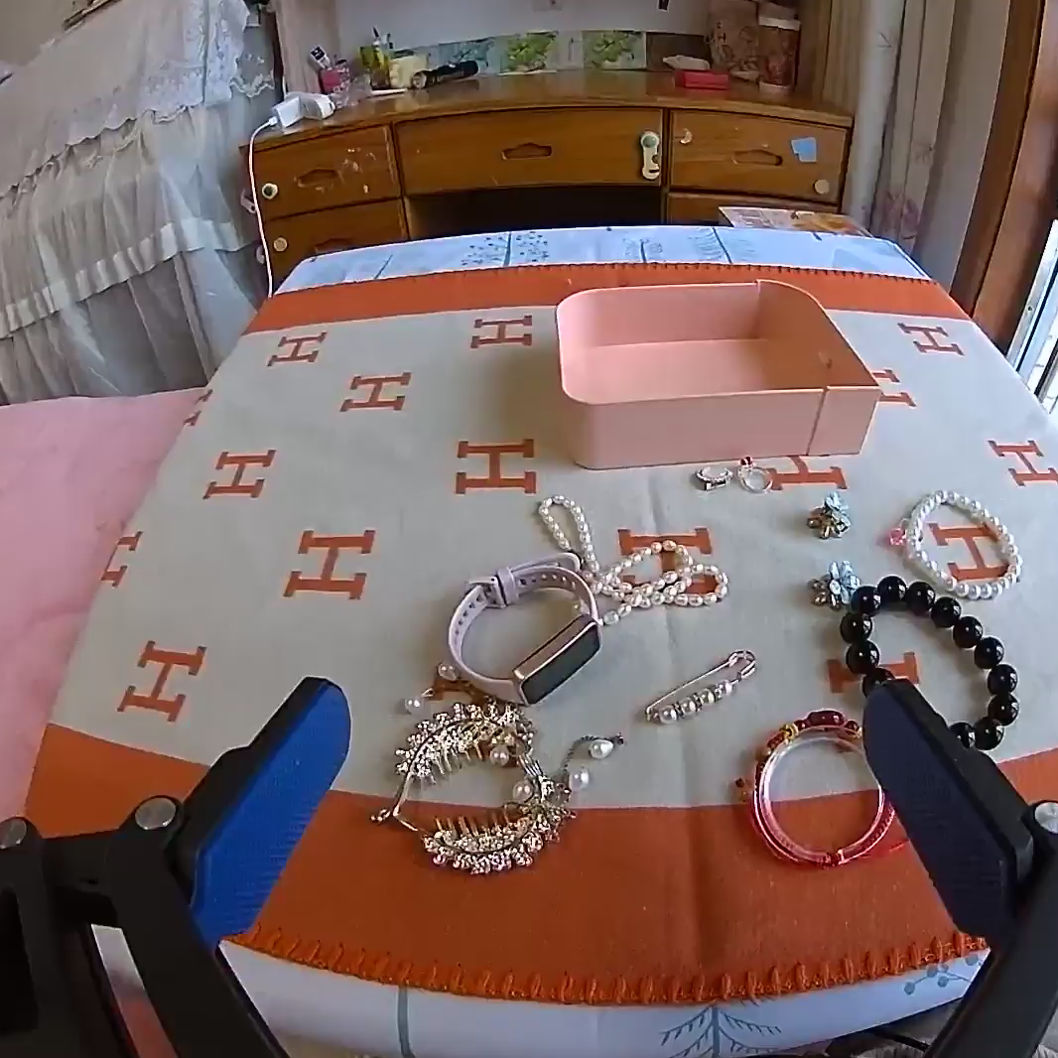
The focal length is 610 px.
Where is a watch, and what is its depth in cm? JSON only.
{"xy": [556, 660], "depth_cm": 24.0}
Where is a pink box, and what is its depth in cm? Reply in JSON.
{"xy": [727, 368], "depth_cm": 40.3}
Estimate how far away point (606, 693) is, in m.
0.250
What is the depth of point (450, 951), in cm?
17.4
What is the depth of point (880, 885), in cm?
18.4
